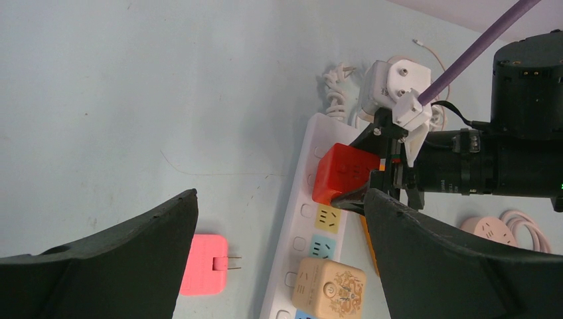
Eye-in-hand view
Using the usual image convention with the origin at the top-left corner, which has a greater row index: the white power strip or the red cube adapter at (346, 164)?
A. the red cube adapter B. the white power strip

B

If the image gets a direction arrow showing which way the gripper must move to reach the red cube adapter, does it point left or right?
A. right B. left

A

